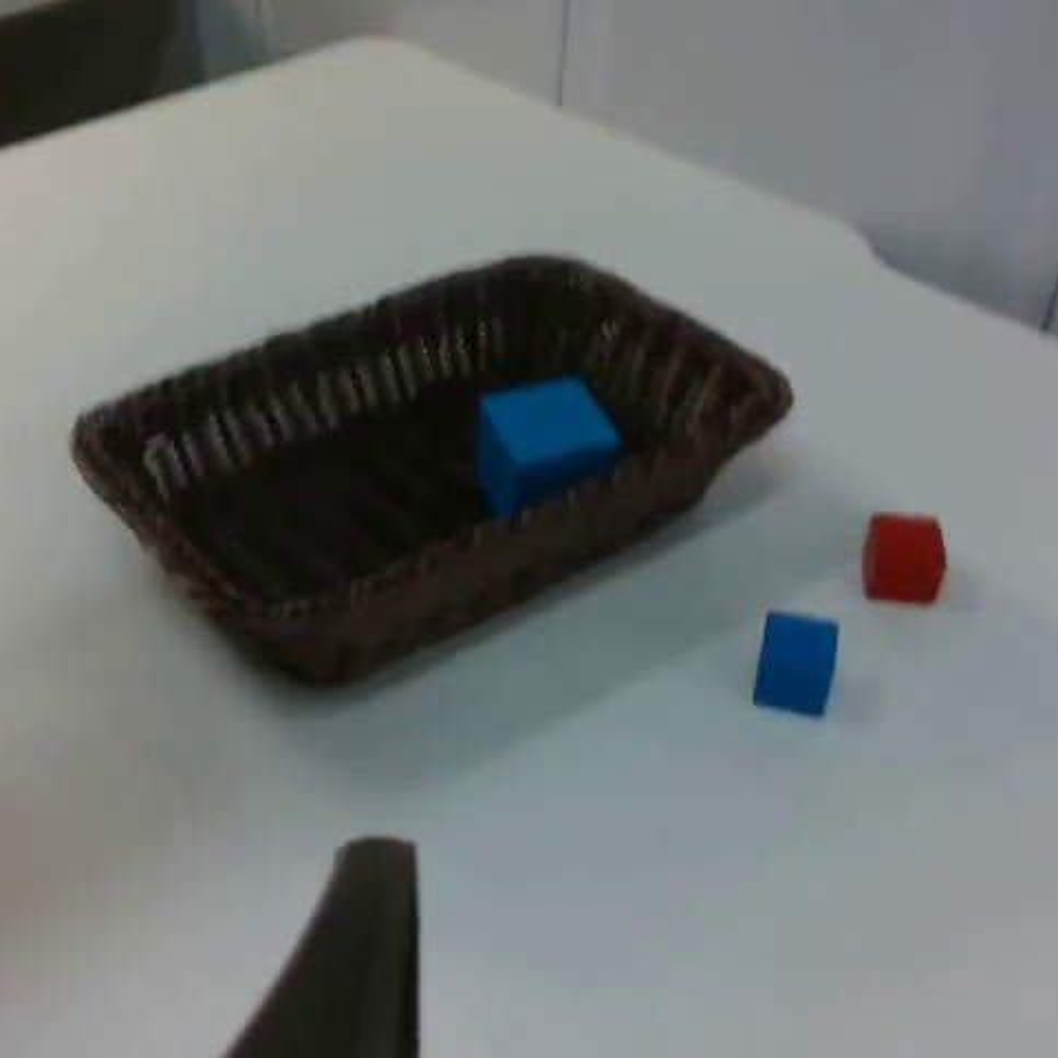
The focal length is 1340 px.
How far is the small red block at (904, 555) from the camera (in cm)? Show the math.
True size ≈ 3.8 cm
Edges: (904, 514), (904, 600)
Size in the image = 600 - 514 = 86 px
Depth = focal length × true size / size in the image = 1340 × 3.8 / 86 = 59.2 cm
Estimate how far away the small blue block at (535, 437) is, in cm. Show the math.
True size ≈ 6.0 cm
Edges: (480, 465), (600, 406)
Size in the image = √((600 - 480)² + (465 - 406)²) = 134 px
Depth = focal length × true size / size in the image = 1340 × 6.0 / 134 = 60.0 cm
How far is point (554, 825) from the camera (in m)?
0.507
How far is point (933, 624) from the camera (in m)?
0.590
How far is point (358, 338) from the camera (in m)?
0.666
